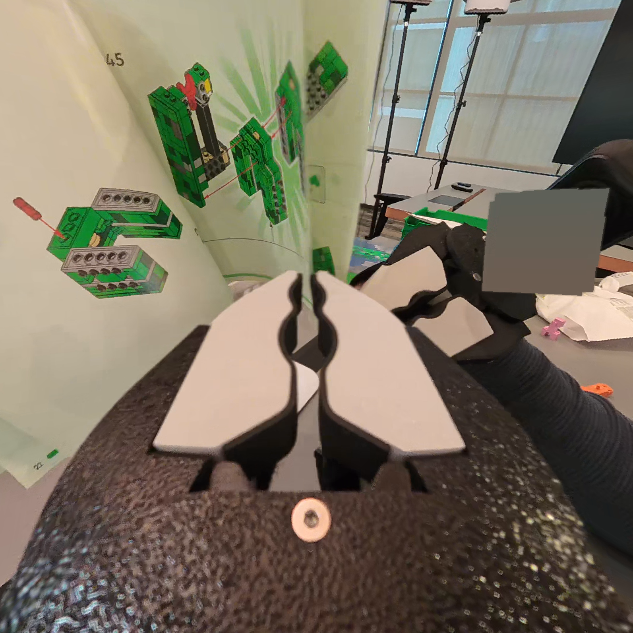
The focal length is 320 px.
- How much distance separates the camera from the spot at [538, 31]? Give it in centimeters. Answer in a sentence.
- The spot at [538, 31] sits 305.2 centimeters from the camera.
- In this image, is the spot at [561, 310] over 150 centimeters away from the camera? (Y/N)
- N
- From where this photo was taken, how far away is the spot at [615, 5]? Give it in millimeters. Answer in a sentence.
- Looking through the camera, the spot at [615, 5] is about 2742 millimeters away.
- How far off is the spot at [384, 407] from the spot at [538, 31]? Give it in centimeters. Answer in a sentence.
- The direct distance between the spot at [538, 31] and the spot at [384, 407] works out to 465.2 centimeters.
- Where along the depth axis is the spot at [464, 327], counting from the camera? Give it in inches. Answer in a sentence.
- The spot at [464, 327] lies at roughly 7.0 inches from the camera.
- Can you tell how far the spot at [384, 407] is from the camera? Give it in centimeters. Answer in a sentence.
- The camera is separated from the spot at [384, 407] by 7.4 centimeters.
